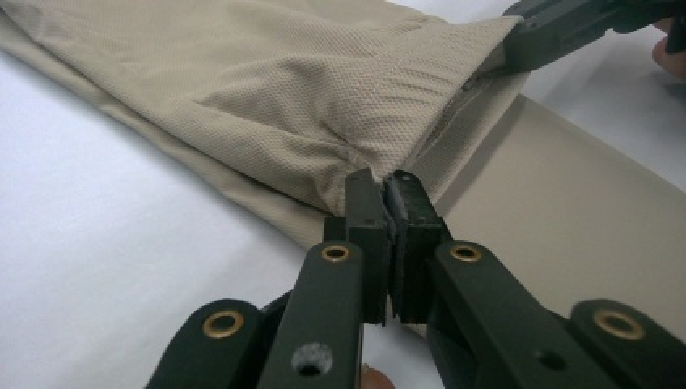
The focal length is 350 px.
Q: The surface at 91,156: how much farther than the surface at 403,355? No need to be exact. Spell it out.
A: Thirty-three millimetres.
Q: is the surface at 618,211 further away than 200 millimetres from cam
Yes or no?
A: No.
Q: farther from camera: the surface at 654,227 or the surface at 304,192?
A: The surface at 654,227.
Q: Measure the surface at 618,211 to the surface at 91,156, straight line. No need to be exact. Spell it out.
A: Two hundred thirty-one millimetres.
